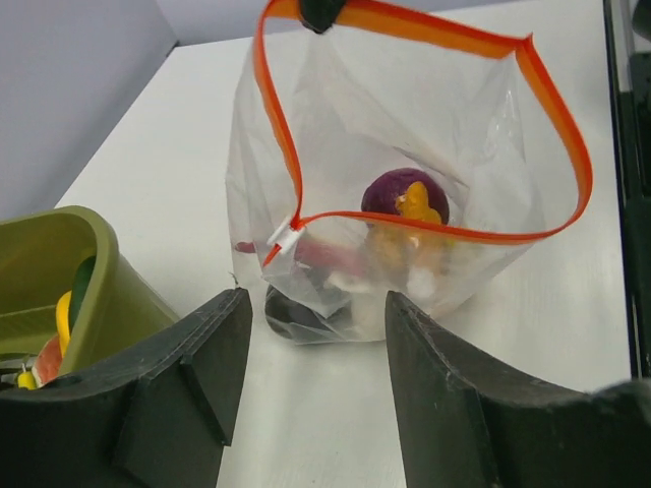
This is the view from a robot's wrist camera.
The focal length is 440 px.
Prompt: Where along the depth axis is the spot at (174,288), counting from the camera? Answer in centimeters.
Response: 47.6 cm

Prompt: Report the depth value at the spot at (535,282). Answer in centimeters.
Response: 36.2 cm

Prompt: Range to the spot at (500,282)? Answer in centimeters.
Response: 37.2 cm

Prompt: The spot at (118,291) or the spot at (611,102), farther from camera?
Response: the spot at (611,102)

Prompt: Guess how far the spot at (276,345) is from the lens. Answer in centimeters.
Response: 39.9 cm

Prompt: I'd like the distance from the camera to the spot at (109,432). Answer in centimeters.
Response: 5.8 cm

